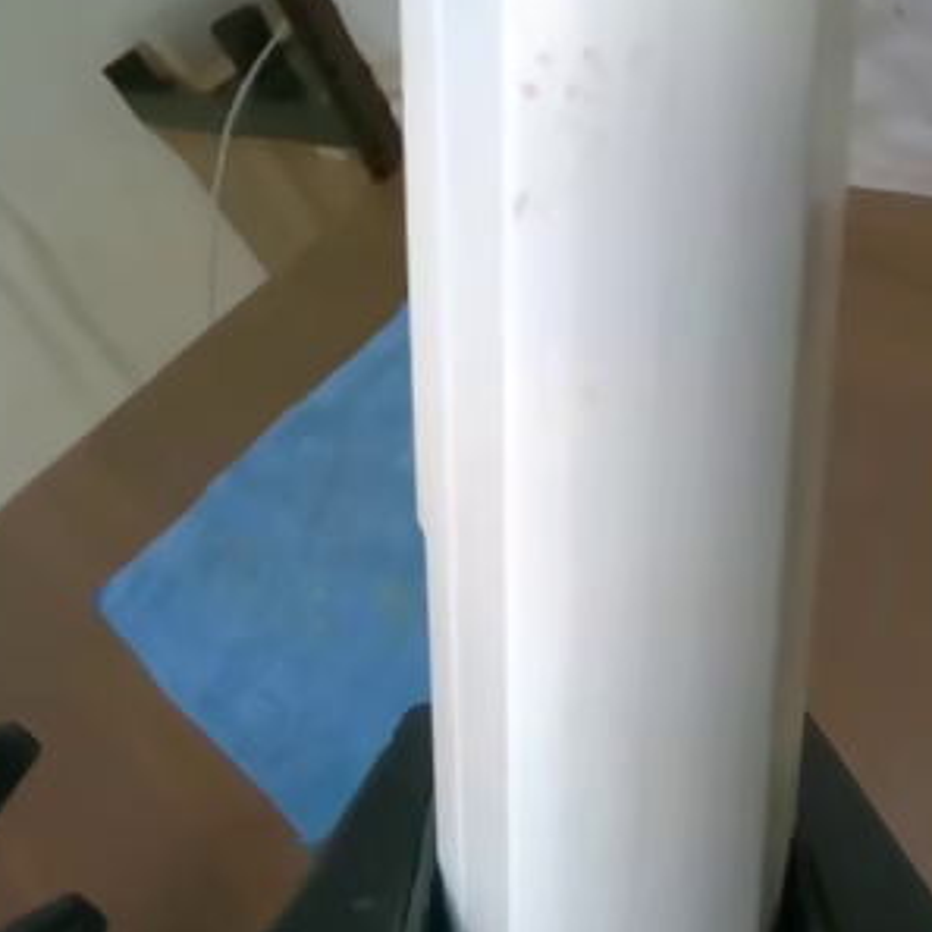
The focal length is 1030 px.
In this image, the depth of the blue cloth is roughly 0.58 metres.
